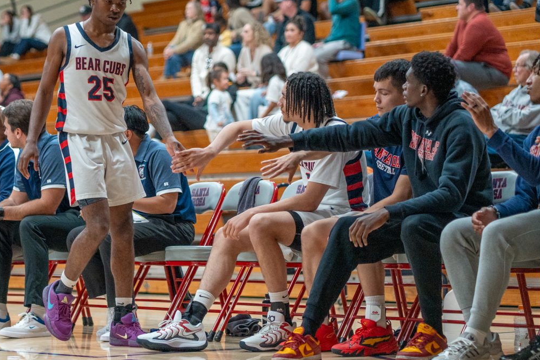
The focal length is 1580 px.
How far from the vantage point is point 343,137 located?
6.67m

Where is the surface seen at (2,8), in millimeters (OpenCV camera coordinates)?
(-4489, -2880, 26424)

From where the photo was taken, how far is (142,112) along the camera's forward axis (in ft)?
28.9

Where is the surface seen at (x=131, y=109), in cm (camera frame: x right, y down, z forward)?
(-78, -40, 883)

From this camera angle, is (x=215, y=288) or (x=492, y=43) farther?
(x=492, y=43)

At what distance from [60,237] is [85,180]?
1.63m

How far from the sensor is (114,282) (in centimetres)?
775

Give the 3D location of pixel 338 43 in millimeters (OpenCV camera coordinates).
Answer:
(696, -1378, 15948)

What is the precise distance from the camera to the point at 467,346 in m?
5.68

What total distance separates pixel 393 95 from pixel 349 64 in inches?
329

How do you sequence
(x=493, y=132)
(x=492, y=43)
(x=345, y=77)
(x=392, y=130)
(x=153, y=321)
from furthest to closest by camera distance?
(x=345, y=77), (x=492, y=43), (x=153, y=321), (x=392, y=130), (x=493, y=132)

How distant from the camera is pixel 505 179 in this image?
787 centimetres

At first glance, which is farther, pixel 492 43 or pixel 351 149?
pixel 492 43

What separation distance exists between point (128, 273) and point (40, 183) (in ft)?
5.85

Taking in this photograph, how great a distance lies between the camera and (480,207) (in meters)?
6.56

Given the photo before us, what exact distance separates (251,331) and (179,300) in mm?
501

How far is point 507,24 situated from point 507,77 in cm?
292

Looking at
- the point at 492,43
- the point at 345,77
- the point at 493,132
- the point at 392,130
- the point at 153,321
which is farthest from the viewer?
the point at 345,77

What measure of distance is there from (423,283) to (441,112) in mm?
793

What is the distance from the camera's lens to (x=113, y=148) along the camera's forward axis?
7315 mm

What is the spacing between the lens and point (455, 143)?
6239 mm

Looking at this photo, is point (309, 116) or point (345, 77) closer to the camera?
point (309, 116)

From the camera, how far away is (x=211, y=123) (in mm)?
15045
